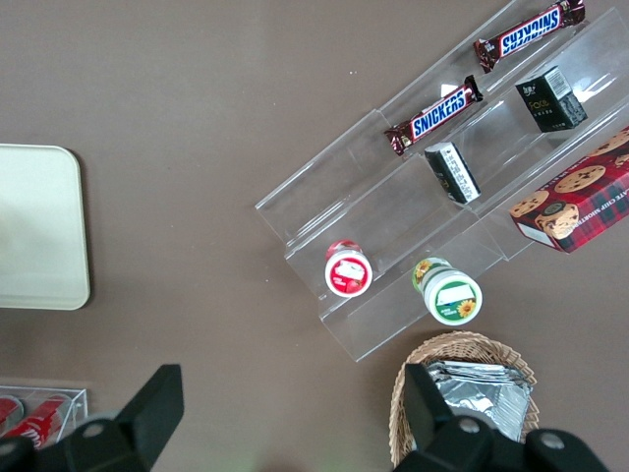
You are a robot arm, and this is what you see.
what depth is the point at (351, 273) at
0.405 metres.
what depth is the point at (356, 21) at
0.547 metres.
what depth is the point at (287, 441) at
0.678 metres.
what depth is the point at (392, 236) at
0.607 metres.
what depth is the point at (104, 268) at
0.620 metres.
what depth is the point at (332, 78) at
0.561 metres.
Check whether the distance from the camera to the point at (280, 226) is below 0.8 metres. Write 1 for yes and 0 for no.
1
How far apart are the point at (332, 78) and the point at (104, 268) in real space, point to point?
0.459 metres.
